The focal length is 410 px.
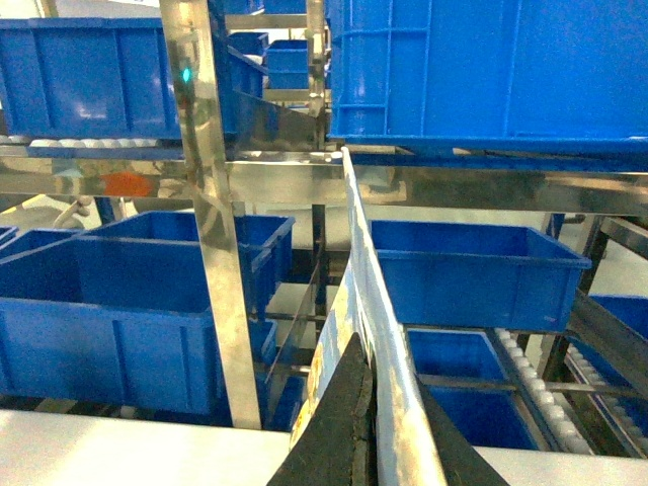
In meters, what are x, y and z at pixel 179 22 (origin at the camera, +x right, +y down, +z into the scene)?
(-0.114, -0.172, 0.303)

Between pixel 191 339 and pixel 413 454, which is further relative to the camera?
pixel 191 339

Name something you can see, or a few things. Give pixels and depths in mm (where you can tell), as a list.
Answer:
- bag (355,254)
- table (100,446)
- conveyor rollers (537,385): 701 mm

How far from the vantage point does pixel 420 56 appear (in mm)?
301

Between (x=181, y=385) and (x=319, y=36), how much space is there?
0.797m

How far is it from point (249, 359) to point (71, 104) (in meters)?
0.513

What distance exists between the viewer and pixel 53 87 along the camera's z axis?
0.635 meters

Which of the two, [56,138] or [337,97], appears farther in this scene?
[56,138]

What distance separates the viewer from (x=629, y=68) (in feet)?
0.964

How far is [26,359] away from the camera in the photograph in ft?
1.984

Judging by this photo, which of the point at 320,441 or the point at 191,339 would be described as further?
the point at 191,339

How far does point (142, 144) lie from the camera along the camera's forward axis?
650 millimetres

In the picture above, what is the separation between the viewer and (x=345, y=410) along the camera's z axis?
0.073 metres

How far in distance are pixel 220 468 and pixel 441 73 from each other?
46.6cm

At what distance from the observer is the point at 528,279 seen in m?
0.849

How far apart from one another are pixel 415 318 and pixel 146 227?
80.2 cm

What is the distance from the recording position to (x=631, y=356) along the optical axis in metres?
0.773

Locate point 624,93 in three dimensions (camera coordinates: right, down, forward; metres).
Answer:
(0.214, -0.117, 0.299)
